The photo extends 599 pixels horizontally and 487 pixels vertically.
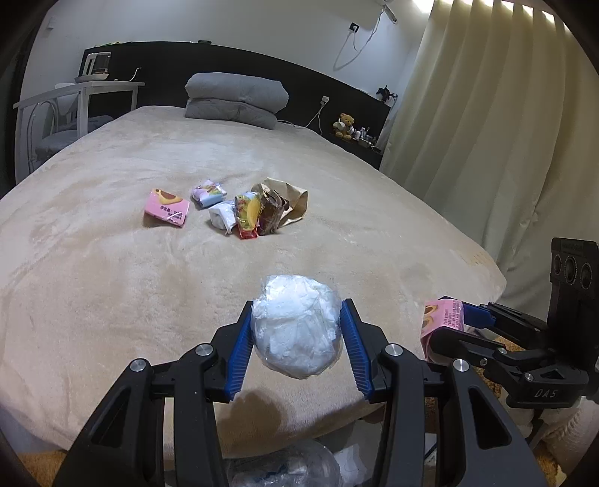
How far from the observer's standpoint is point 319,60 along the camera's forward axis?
5.131 ft

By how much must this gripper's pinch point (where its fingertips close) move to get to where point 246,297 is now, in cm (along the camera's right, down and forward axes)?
(-5.6, 1.5, 10.2)

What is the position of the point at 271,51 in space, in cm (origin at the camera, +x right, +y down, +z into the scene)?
(-24.8, -164.7, 138.8)

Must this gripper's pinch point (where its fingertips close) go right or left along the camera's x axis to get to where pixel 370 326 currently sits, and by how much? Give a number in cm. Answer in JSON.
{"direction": "right", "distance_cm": 3.1}

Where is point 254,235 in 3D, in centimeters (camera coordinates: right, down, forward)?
(-6.6, -2.1, 32.4)

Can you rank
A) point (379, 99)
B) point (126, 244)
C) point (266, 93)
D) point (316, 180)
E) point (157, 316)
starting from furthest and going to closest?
1. point (379, 99)
2. point (266, 93)
3. point (316, 180)
4. point (126, 244)
5. point (157, 316)

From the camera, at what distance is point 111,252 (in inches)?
7.55

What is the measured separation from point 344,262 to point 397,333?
12.8 cm

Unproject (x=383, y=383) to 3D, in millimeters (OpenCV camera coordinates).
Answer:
(27, 44, 64)

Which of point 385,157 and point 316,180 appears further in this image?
point 385,157

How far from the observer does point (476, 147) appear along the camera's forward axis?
3.514ft

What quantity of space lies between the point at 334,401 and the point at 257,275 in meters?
0.164

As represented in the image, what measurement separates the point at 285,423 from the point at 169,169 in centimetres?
48.1

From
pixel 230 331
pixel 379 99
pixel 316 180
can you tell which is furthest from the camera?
pixel 379 99

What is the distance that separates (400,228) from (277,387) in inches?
18.76

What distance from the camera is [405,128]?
1.757 metres

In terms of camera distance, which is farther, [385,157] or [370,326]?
[385,157]

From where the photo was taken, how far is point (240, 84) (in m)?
1.155

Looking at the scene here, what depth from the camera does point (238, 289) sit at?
0.236 m

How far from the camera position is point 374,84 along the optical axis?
187.9 centimetres

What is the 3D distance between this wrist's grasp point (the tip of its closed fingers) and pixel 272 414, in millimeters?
119

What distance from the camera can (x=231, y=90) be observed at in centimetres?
114.4

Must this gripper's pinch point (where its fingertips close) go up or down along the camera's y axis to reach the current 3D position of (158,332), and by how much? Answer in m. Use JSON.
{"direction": "down", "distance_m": 0.039}

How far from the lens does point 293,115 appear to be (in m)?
1.798

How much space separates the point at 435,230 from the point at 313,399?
0.626 metres

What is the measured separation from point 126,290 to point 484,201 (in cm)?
154.1

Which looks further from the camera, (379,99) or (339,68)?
(379,99)
